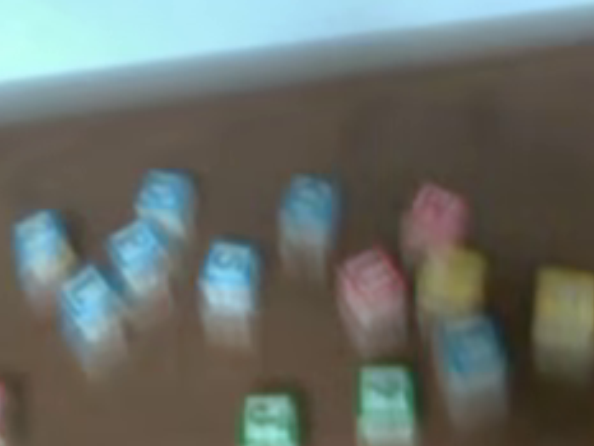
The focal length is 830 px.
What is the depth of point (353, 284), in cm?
48.4
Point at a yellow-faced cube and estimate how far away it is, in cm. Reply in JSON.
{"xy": [457, 268], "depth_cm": 47.9}
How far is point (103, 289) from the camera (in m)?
0.505
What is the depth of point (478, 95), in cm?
59.8
